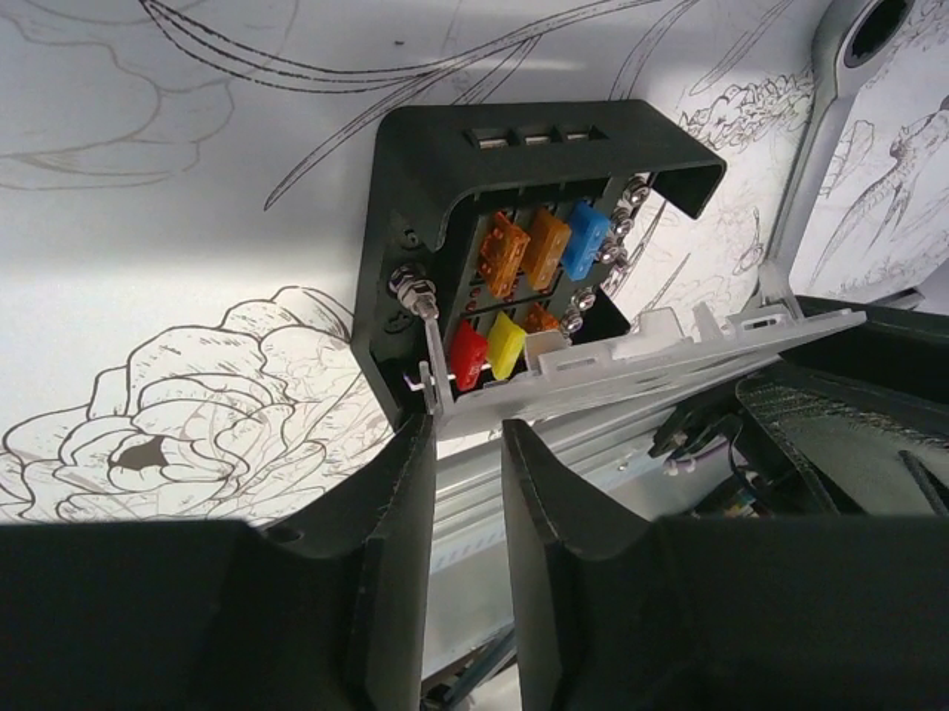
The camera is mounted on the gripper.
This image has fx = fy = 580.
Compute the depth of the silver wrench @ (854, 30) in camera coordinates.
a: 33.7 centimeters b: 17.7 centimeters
b

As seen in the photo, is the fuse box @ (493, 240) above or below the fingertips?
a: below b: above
b

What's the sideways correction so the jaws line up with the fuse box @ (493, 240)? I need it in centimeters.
right 1.0 centimeters

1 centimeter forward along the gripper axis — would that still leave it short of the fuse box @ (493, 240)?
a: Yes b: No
a

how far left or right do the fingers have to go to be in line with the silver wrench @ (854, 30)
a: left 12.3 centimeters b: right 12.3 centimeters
b

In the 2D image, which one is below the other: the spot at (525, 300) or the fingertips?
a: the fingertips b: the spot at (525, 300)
a

